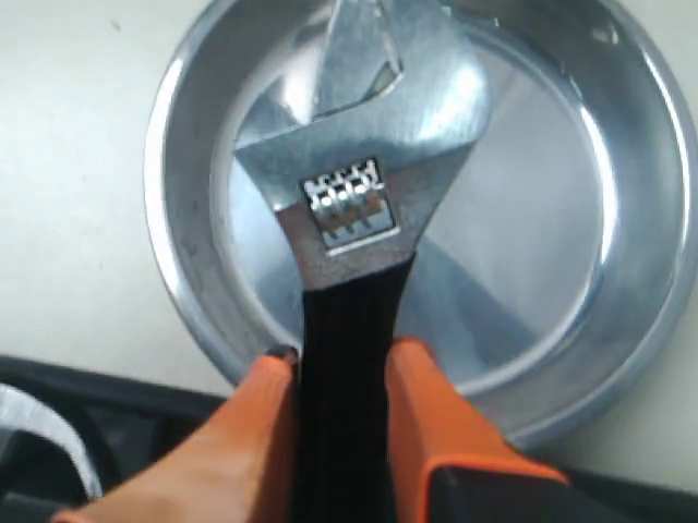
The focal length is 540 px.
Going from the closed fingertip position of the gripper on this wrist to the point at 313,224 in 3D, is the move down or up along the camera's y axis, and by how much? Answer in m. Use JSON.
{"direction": "up", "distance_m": 0.035}

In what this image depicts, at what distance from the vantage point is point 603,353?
223mm

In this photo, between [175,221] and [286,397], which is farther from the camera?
[175,221]

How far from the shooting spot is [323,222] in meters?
0.10

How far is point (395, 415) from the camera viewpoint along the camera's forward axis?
108mm

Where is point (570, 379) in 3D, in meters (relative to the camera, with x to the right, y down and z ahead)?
(0.091, 0.058, 0.222)

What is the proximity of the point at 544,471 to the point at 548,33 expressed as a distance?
9.91 inches

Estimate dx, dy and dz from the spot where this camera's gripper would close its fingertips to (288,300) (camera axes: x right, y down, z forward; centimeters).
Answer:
(-2.6, -0.4, 12.4)

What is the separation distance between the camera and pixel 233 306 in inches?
8.91

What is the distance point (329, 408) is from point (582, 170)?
0.21 metres

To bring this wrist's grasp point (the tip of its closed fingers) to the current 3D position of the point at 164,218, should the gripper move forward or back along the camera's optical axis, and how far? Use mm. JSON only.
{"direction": "forward", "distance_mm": 96}

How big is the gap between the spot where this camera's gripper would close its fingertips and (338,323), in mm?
17

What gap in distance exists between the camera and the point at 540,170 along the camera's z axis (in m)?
0.27

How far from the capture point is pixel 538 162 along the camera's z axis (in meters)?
0.27

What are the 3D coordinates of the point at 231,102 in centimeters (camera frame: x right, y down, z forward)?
(-5.6, -6.6, 26.1)

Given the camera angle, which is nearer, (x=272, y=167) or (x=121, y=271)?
(x=272, y=167)

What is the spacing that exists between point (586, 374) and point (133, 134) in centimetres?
23.5

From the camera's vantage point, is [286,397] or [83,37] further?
[83,37]

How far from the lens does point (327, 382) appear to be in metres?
0.11

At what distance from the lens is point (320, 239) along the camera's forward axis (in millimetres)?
105

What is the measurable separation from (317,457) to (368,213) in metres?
0.06

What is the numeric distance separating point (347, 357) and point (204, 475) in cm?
4.9

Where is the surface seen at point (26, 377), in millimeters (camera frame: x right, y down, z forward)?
(-126, 54, 213)

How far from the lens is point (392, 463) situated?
0.11 meters

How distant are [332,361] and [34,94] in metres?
0.24
